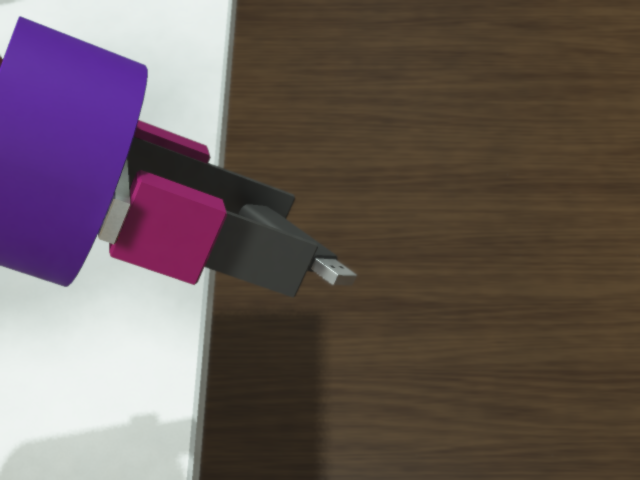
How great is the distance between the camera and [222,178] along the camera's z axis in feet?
1.50

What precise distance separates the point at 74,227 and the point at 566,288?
130.5 cm

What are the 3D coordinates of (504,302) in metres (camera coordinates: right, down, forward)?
(0.248, 0.084, 1.604)

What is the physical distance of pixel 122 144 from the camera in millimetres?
385

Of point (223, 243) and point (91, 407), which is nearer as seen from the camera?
point (223, 243)

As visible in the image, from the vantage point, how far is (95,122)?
1.258ft

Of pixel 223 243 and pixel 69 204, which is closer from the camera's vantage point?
pixel 69 204

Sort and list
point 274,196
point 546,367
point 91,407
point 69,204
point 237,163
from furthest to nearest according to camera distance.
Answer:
point 237,163
point 546,367
point 91,407
point 274,196
point 69,204

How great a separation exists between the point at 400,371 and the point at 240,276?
3.691 ft

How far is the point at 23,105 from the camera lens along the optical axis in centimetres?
37.6

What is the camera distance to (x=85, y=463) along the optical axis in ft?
1.60

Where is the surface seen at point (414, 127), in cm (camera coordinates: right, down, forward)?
(14.7, -17.5, 184.8)

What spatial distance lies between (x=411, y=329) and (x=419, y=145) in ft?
1.19

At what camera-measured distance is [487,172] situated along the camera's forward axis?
1779mm

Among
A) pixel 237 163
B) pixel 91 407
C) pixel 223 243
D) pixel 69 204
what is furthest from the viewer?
pixel 237 163

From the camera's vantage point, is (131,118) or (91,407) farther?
(91,407)

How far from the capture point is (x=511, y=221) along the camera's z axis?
5.606 feet

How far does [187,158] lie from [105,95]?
6.9cm

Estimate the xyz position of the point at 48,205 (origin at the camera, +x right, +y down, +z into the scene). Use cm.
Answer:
(-8.7, -1.1, 38.2)

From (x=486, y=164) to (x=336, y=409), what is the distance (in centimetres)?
50.3

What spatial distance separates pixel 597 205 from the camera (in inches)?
68.20

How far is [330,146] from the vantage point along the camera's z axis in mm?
1816

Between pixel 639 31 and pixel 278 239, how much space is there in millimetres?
1735
